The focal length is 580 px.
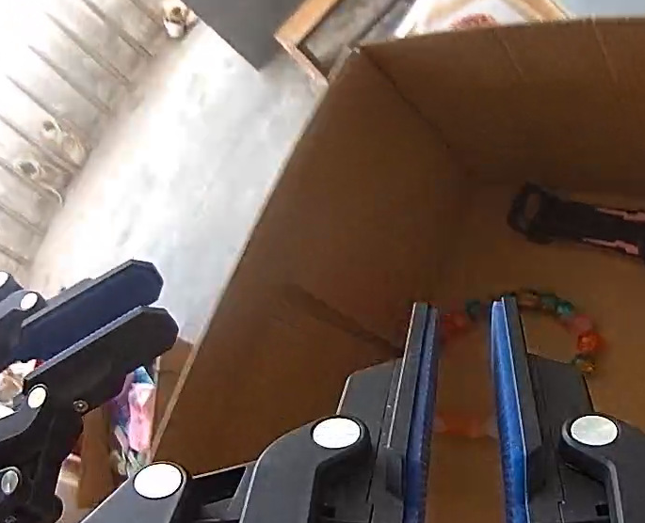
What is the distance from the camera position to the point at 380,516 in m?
0.07

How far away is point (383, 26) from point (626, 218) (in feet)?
3.81

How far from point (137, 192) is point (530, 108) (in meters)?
1.76

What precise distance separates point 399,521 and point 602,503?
0.03 metres

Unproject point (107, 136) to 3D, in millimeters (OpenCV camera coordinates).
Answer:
(-940, -493, 2338)

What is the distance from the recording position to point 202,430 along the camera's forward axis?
199mm

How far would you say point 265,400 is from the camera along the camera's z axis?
0.21 m

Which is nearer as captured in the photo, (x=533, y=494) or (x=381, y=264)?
(x=533, y=494)

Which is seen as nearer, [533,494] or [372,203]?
[533,494]

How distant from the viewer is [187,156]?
169.1 cm

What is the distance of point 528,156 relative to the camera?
0.778 ft

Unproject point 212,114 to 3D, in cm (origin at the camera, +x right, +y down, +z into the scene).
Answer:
(-34.7, -43.3, 171.4)

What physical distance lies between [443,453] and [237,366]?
3.79 inches

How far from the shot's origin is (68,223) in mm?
2148

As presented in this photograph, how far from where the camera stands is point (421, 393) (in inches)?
3.74

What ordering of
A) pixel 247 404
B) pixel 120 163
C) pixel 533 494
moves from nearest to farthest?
pixel 533 494 < pixel 247 404 < pixel 120 163

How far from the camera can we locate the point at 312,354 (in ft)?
0.75
